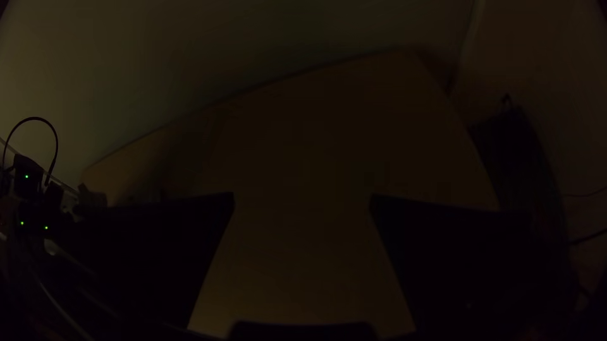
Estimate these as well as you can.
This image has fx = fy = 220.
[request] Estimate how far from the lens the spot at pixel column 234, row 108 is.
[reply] About 43.9 cm from the camera.
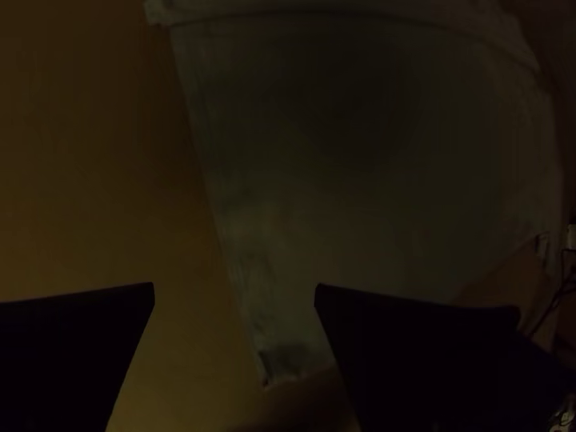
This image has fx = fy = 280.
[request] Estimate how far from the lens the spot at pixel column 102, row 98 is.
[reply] About 16.7 cm from the camera.
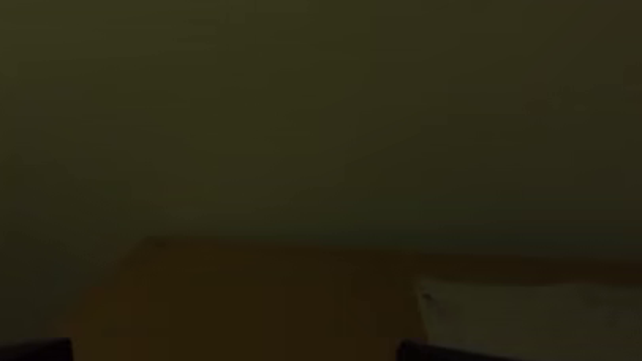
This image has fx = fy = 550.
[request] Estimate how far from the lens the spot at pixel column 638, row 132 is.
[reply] About 56.7 cm from the camera.
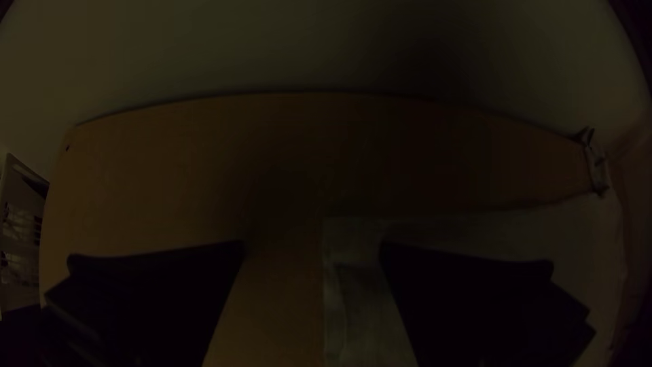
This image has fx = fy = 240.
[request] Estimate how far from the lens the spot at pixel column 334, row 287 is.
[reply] About 11.2 cm from the camera.
